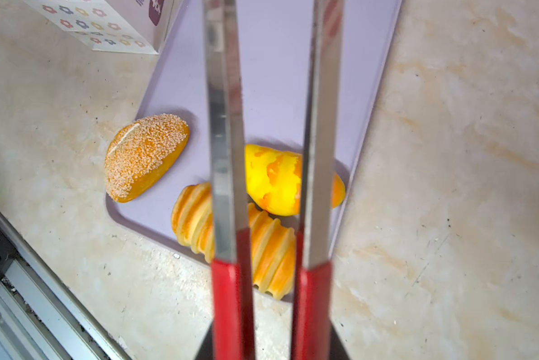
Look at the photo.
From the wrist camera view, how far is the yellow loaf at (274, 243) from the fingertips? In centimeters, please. 18.8 centimeters
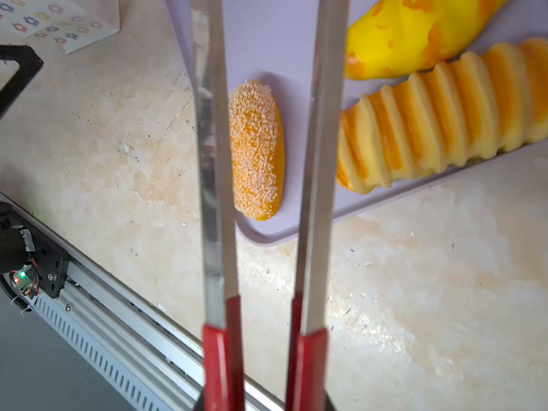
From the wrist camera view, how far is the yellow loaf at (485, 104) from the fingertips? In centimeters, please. 18.7 centimeters
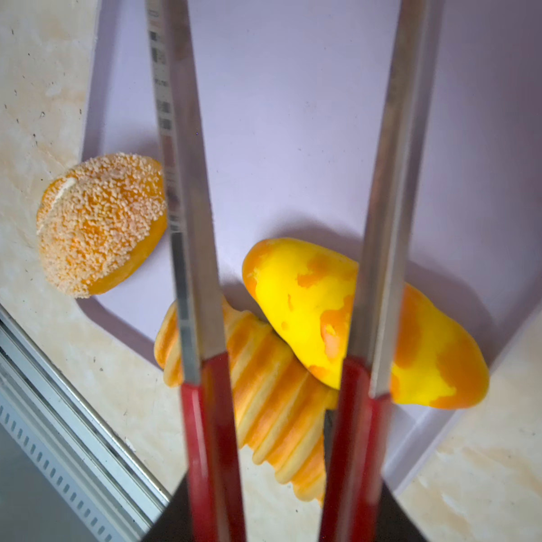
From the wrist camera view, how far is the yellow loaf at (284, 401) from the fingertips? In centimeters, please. 6.3 centimeters
